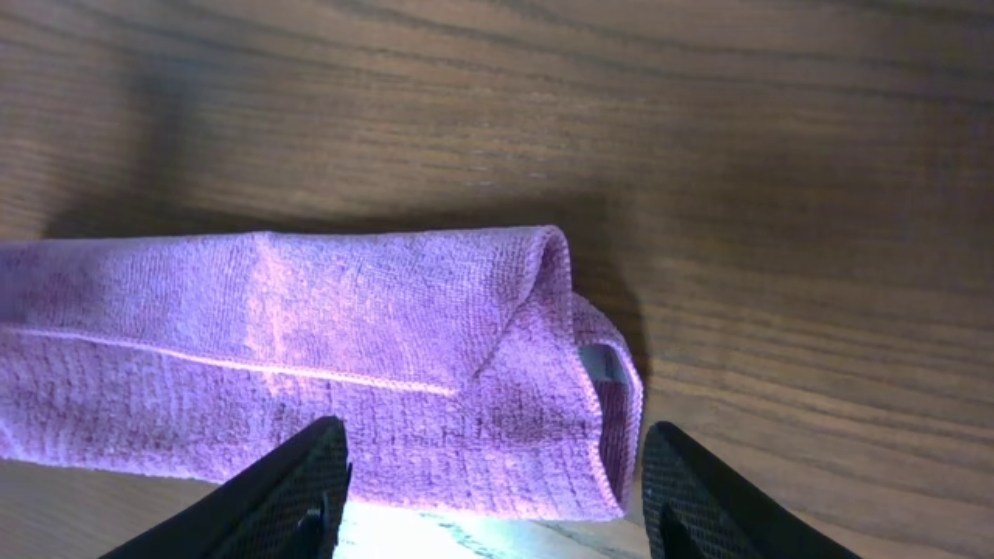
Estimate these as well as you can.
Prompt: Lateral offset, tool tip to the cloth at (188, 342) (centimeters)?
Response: Left: 12.8 cm.

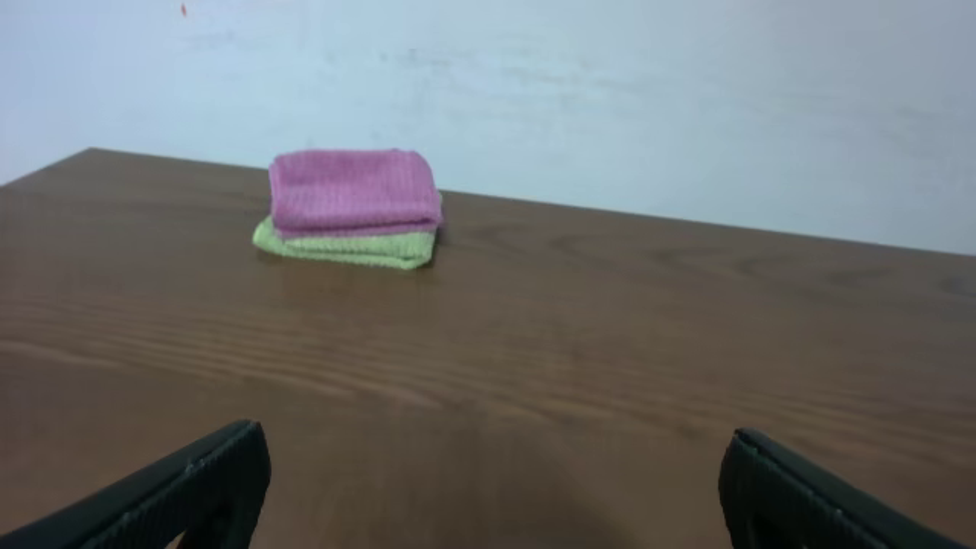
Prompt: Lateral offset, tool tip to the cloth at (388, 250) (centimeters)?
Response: Left: 9.6 cm.

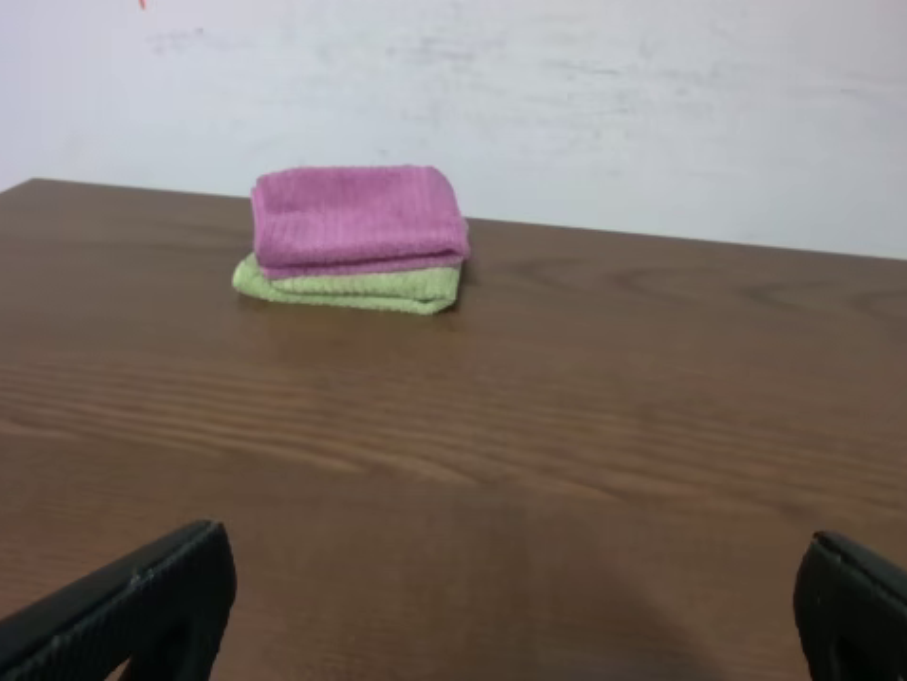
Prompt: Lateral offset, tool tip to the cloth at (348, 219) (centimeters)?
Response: Left: 12.4 cm.

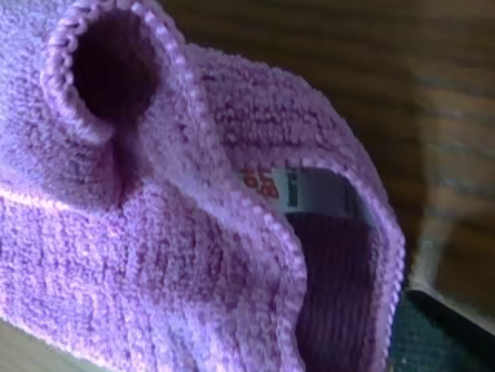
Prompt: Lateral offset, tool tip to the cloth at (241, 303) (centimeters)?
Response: Right: 1.2 cm.

